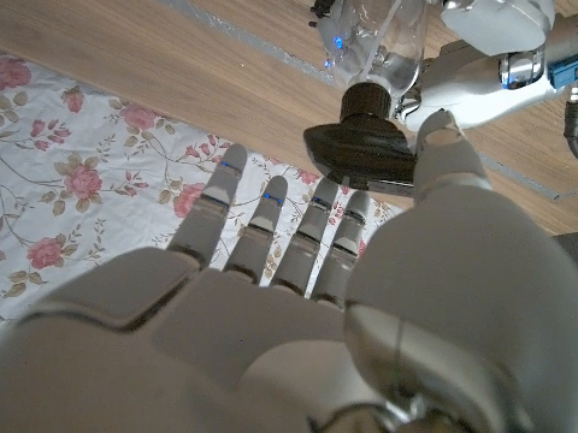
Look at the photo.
Can you tell how far the point at x=267, y=162 is from the camera? (Unit: inches) About 25.2 inches
Is it the case that the point at x=497, y=153 is closer to the camera than the point at x=453, y=141? No
The point at x=453, y=141 from the point at x=180, y=203, distance? (Unit: inches) About 21.7 inches
How far is the point at x=524, y=202 from where the picture was taken? (Unit: inches) About 22.3 inches
What distance is the point at x=180, y=203 from the camera at? (Unit: inches) About 22.2 inches
What depth does the camera see the point at x=37, y=21 at? (Unit: inches) About 16.8 inches
